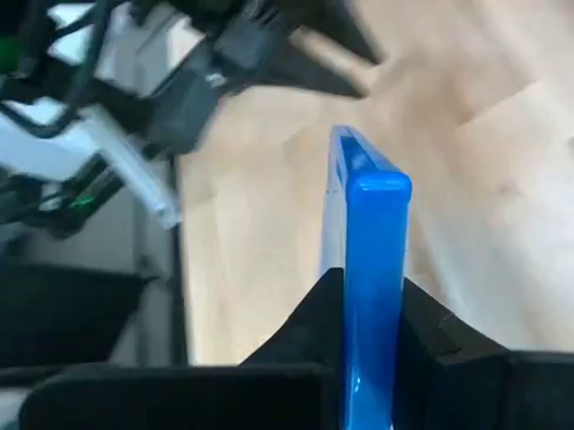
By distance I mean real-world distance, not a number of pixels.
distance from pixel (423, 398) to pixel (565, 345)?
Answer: 5.8 in
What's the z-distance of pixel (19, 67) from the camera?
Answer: 7.7 in
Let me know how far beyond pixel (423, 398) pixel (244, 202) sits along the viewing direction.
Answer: 11.2 in
